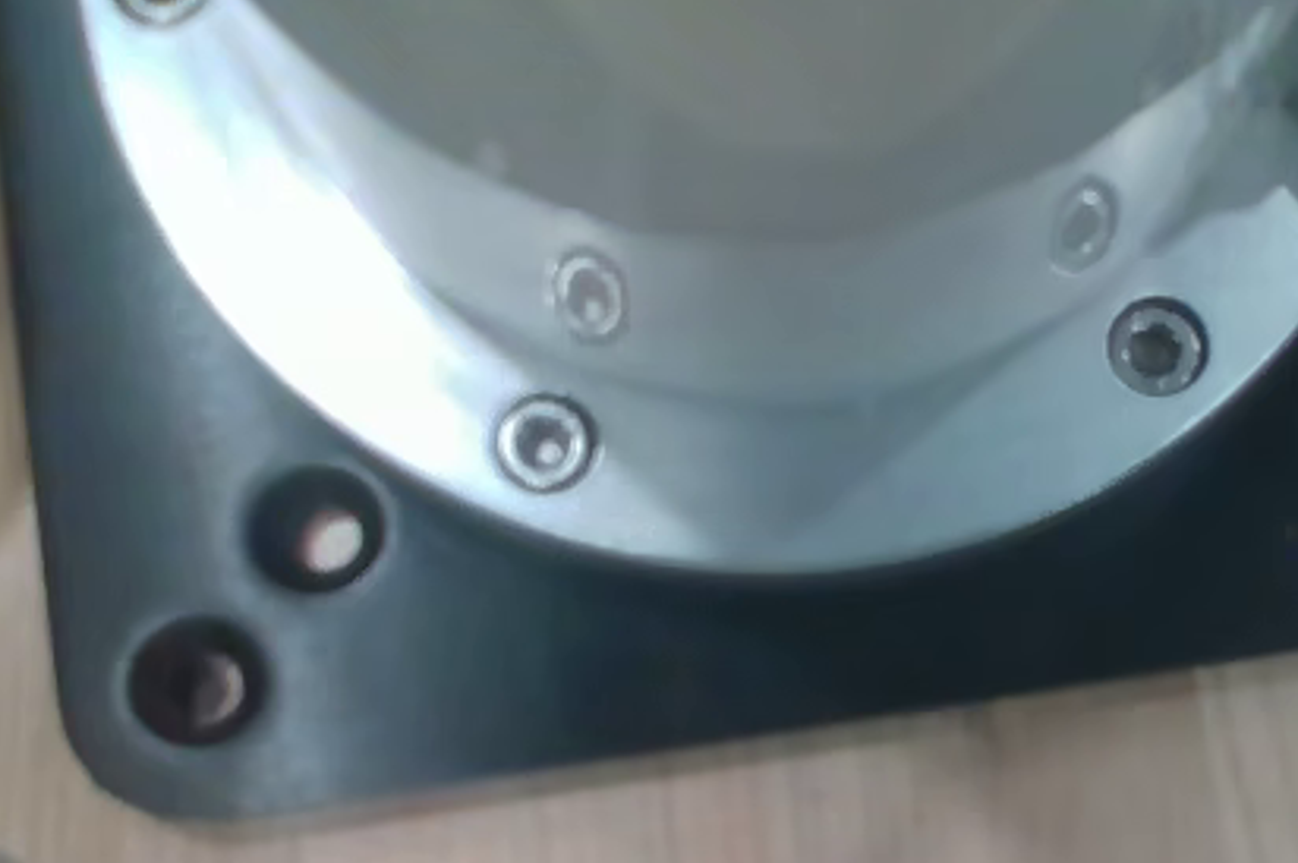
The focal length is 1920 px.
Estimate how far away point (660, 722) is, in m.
0.17
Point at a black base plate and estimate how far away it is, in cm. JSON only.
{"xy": [486, 653], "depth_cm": 17.4}
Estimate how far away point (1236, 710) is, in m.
0.18
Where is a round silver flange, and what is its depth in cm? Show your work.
Position in the image: (842, 407)
Endpoints: (149, 206), (1288, 341)
Apparent size = √((1288 - 149)² + (341 - 206)²) = 1147 px
Actual size ≈ 9.9 cm
Distance from the camera = focal length · actual size / apparent size = 1920 · 9.9 / 1147 = 16.6 cm
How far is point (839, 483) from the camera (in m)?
0.17
